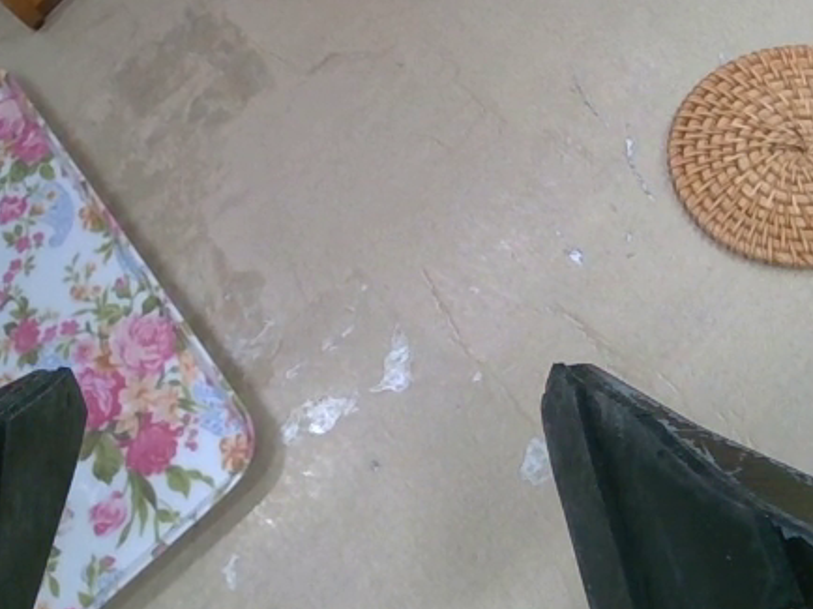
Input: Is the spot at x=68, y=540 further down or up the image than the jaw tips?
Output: down
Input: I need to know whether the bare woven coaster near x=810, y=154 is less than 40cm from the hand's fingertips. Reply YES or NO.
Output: YES
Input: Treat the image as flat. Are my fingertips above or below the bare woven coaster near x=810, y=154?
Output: below
